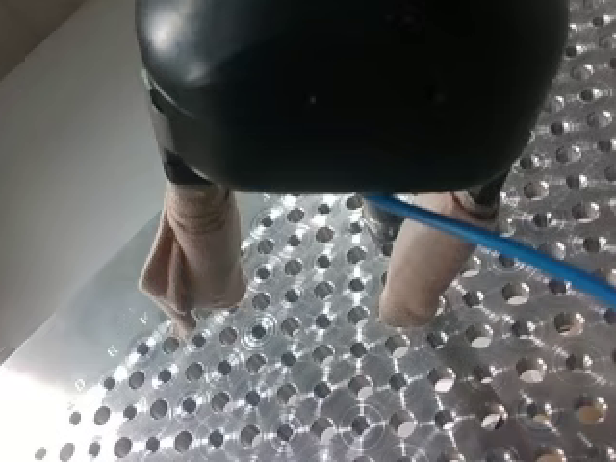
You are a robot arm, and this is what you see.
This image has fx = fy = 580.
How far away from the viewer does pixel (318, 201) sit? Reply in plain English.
Roughly 26.6 cm from the viewpoint.
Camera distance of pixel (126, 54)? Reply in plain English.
Somewhere near 186.5 cm.
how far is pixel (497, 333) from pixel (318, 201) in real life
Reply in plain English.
My estimate is 10.1 cm.
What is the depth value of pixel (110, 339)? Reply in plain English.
26.5 cm or so.
